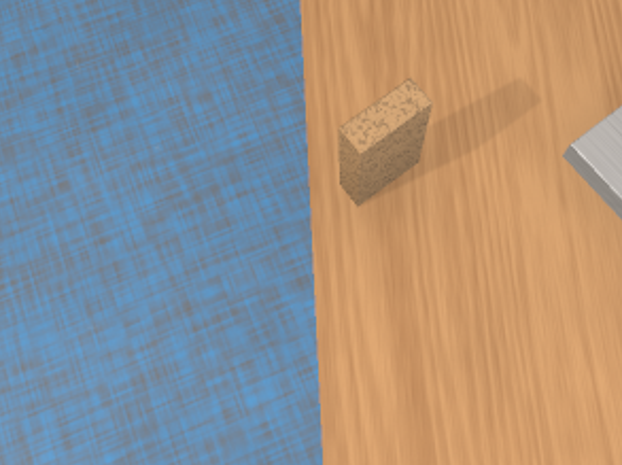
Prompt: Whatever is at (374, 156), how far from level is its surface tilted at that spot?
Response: ~89 deg

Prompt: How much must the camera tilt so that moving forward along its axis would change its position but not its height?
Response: ~74 deg

